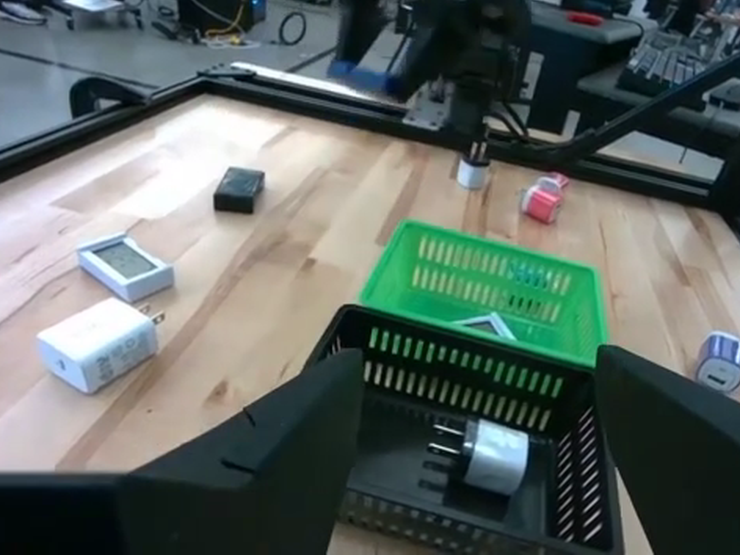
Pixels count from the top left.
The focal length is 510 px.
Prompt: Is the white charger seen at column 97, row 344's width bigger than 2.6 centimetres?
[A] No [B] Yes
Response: B

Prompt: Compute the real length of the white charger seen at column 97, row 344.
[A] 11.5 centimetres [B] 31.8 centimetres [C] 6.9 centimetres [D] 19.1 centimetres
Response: C

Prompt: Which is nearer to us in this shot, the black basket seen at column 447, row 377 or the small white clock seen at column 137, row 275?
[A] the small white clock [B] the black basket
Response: B

